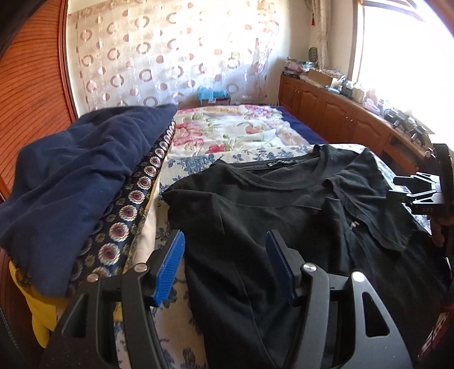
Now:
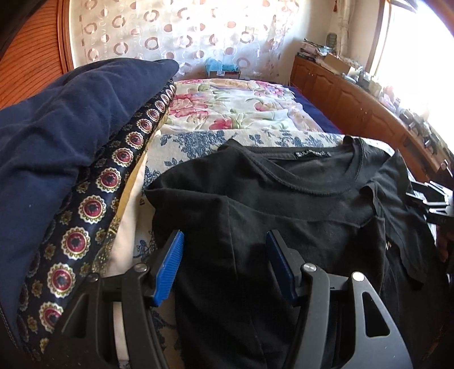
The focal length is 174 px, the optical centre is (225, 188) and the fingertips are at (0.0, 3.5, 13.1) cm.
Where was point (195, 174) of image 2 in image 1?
[194, 183]
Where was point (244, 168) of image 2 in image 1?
[228, 177]
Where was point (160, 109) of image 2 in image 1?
[167, 141]
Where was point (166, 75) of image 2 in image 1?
[169, 117]
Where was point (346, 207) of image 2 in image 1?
[309, 197]
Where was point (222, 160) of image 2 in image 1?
[212, 174]
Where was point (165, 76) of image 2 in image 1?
[169, 117]
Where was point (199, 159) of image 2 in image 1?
[196, 174]
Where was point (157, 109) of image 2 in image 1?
[166, 141]
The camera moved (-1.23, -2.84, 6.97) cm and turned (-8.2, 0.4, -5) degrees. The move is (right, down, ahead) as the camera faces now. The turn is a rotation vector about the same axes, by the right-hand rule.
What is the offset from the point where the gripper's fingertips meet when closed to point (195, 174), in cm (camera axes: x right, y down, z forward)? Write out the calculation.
In image 1: (194, 183)
Lens distortion: small
Corrected for the turn = (194, 183) rotated by (8.2, -0.4, 5) degrees = (194, 155)
Shift in y = 155 - 174 = -19 px
Pixels from centre = 155 - 188 = -33 px
Depth = (focal length × move down - pixels from centre × move ahead) / shift = (174 × (-2.84) - (-33) × 6.97) / (-19) = (-494.16 - (-230.01)) / (-19) = -264.15 / (-19) = 13.9 cm
Right of the camera = (x - centre x) × depth / focal length = (195 - 225) × 13.9 / 174 = -2.4 cm
Down from the camera = (y - centre y) × depth / focal length = (174 - 188) × 13.9 / 174 = -1.1 cm
Offset = (right, down, depth) - fingertips = (-2.4, -1.1, 13.9) - (0.0, 3.5, 13.1) = (-2.4, -4.6, 0.8) cm
Between the fingers? no
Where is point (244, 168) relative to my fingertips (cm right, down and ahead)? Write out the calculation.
In image 1: (228, 177)
Lens distortion: small
Corrected for the turn = (228, 177) rotated by (8.2, -0.4, 5) degrees = (229, 152)
Shift in y = 152 - 168 = -16 px
Pixels from centre = 152 - 188 = -36 px
Depth = (focal length × move down - pixels from centre × move ahead) / shift = (174 × (-2.84) - (-36) × 6.97) / (-16) = (-494.16 - (-250.92)) / (-16) = -243.24 / (-16) = 15.2 cm
Right of the camera = (x - centre x) × depth / focal length = (244 - 225) × 15.2 / 174 = 1.7 cm
Down from the camera = (y - centre y) × depth / focal length = (168 - 188) × 15.2 / 174 = -1.7 cm
Offset = (right, down, depth) - fingertips = (1.7, -1.7, 15.2) - (0.0, 3.5, 13.1) = (1.7, -5.2, 2.1) cm
Between the fingers? no
